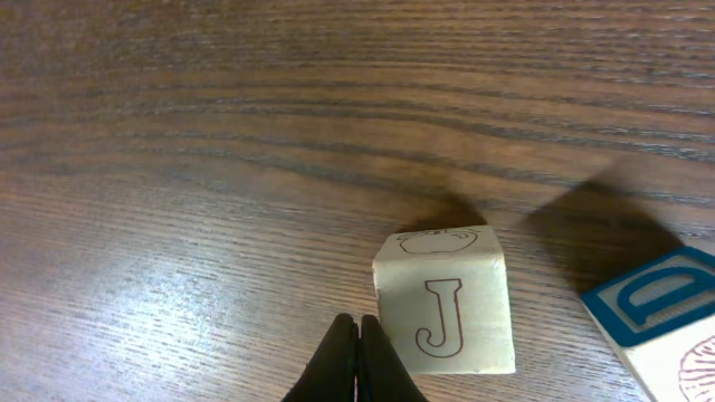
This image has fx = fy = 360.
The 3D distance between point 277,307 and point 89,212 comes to 8.8 cm.
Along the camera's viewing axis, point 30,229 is 15.7 cm out.
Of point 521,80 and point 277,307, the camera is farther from point 277,307.
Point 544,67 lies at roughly 9.9 cm from the camera.
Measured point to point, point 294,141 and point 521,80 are 7.0 cm apart.
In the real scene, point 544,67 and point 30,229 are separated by 20.8 cm, point to point.
